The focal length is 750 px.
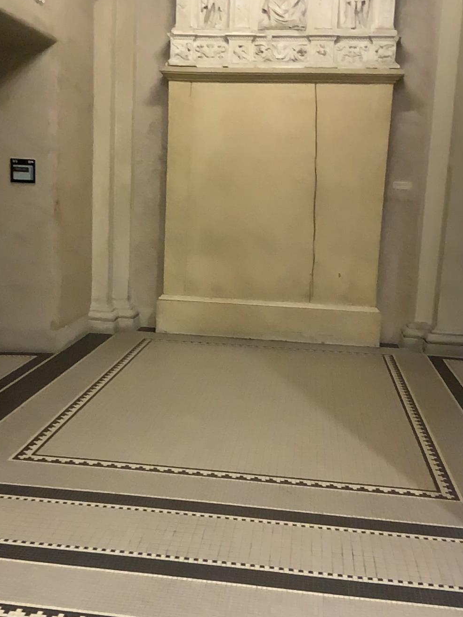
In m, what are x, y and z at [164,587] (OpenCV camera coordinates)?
(-0.26, 1.09, 2.96)

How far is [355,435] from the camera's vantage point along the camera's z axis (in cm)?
481

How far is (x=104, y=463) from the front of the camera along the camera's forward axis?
4.19m

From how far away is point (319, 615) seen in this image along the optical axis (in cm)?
281

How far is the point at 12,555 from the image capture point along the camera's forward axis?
10.3ft

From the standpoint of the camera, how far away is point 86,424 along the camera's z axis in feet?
15.7

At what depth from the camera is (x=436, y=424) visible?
16.5 ft

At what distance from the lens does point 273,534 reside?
136 inches

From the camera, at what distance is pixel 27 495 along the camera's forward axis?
3716mm

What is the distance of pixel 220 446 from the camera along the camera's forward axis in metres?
4.56
